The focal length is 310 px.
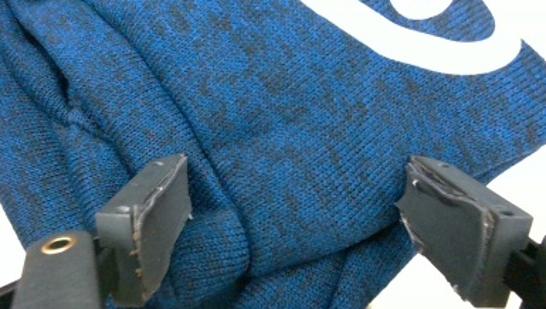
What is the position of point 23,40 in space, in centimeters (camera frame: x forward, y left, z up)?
(10.3, 8.5, 3.9)

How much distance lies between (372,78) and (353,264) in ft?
0.21

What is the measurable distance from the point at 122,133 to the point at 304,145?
0.06 meters

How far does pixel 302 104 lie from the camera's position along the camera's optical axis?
107 millimetres

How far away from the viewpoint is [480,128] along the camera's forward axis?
97 millimetres

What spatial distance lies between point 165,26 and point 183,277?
84 mm

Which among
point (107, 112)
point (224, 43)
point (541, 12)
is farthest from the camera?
point (541, 12)

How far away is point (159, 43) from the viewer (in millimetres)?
107

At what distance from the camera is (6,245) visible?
111 mm

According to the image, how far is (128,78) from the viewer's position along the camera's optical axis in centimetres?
10.2

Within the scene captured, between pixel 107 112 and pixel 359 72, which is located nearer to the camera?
pixel 107 112

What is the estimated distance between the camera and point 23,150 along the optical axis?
0.300 ft

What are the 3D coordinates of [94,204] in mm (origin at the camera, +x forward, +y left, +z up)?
(85, 50, -14)

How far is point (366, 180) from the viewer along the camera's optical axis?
89mm

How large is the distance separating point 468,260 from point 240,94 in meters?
0.08

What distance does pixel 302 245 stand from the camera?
8.5cm

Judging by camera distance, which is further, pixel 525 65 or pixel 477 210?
pixel 525 65

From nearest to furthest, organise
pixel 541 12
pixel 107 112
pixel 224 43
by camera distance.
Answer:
pixel 107 112 < pixel 224 43 < pixel 541 12

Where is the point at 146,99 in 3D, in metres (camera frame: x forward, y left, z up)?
(0.092, 0.038, 0.016)

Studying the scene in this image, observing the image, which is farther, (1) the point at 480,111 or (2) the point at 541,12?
(2) the point at 541,12

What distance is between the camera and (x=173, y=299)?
0.08m

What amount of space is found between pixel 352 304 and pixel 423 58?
0.09 metres

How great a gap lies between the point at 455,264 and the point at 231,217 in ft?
0.18
